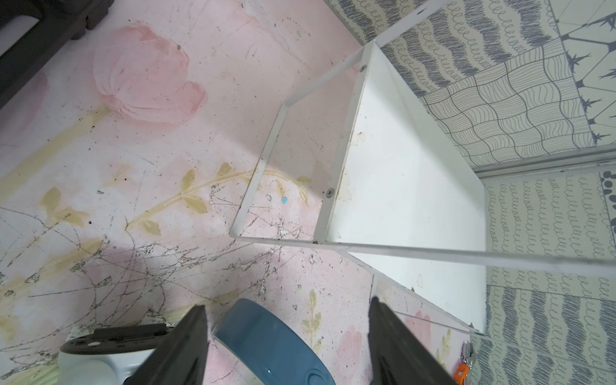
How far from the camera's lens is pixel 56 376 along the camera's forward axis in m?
0.188

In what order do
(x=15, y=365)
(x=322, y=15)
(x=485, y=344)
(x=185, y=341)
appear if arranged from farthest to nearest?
1. (x=485, y=344)
2. (x=322, y=15)
3. (x=15, y=365)
4. (x=185, y=341)

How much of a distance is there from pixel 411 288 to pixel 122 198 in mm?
283

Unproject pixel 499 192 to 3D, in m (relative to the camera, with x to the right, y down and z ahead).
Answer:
(0.609, -0.004, 0.838)

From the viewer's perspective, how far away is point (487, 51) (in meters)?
0.523

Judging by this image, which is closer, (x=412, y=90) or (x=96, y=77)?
(x=96, y=77)

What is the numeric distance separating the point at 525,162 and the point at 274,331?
91.7 centimetres

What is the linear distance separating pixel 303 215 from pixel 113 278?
23.4 centimetres

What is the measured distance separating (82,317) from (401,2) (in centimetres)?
64.0

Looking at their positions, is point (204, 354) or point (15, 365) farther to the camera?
point (15, 365)

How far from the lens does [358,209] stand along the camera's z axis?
0.199 metres

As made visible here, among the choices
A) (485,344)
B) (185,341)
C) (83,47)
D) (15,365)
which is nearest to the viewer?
(185,341)

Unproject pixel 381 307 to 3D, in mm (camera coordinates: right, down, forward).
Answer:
(27, 40, 96)

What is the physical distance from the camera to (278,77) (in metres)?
0.369

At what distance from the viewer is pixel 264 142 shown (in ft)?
1.113

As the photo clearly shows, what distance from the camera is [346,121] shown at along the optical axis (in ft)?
0.704

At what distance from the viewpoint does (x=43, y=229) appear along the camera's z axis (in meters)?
0.189

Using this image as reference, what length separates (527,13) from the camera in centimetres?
45.0

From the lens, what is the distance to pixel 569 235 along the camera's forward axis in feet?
2.248

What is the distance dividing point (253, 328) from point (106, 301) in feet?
0.450

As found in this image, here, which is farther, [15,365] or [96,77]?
[96,77]

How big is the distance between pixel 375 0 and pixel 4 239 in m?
0.615

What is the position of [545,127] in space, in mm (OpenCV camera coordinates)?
(600, -157, 668)
